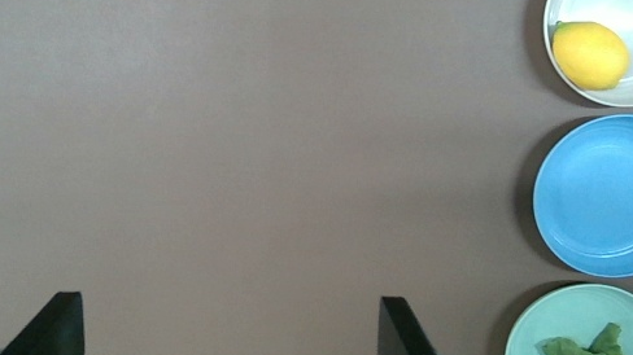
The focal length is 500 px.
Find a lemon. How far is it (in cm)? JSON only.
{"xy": [590, 53], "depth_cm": 54.4}
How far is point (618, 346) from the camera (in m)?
0.608
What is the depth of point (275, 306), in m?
0.641
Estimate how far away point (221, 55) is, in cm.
61.2
